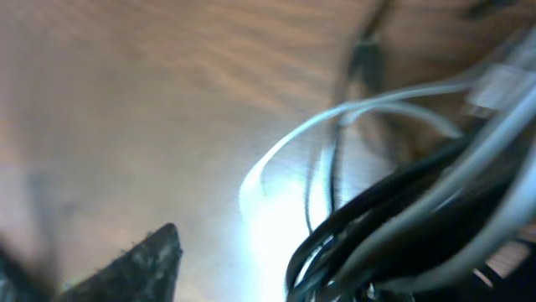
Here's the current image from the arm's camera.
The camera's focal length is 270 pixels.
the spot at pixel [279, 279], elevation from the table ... 0.0 inches
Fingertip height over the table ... 3.6 inches
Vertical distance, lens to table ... 6.7 inches
